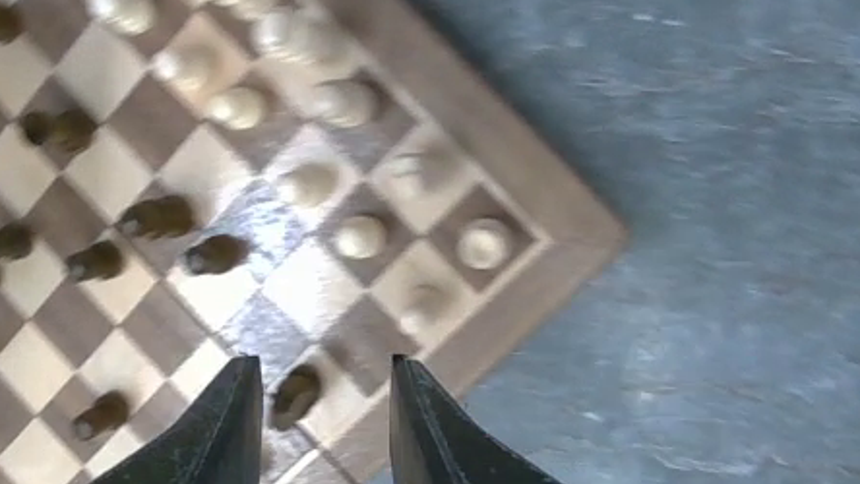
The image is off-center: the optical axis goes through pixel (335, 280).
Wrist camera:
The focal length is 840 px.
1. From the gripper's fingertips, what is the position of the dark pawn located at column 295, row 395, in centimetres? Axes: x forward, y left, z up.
17.4, 1.3, -2.7
